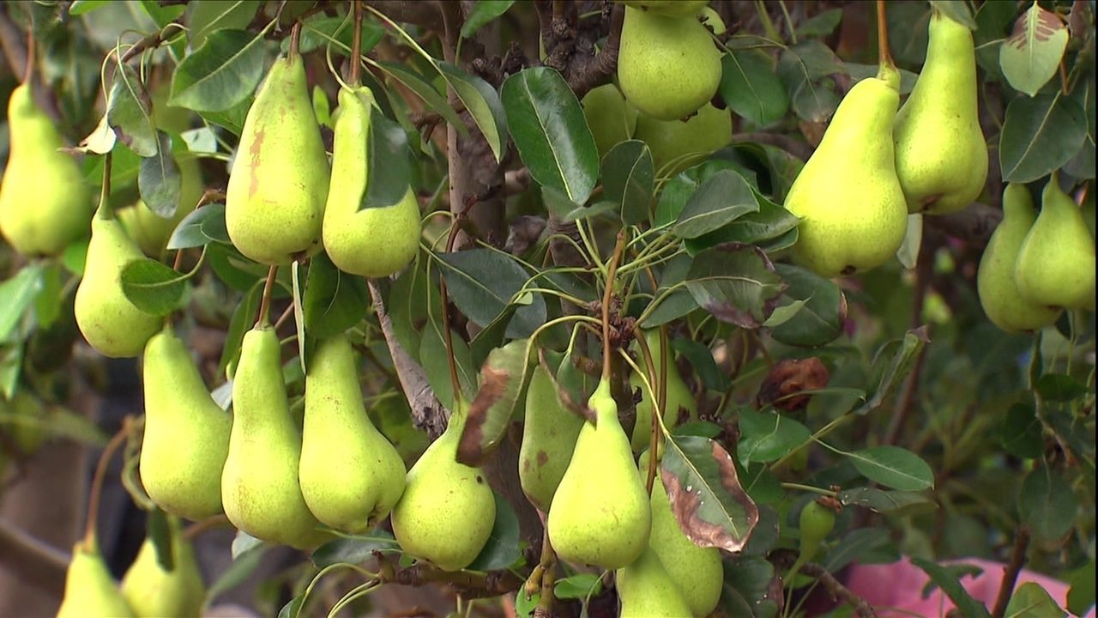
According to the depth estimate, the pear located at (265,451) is 95.9 cm from the camera.
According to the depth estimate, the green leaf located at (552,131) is 99.4 cm from the camera.
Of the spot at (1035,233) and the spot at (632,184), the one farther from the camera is the spot at (1035,233).
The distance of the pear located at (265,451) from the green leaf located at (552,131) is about 21.5 cm.
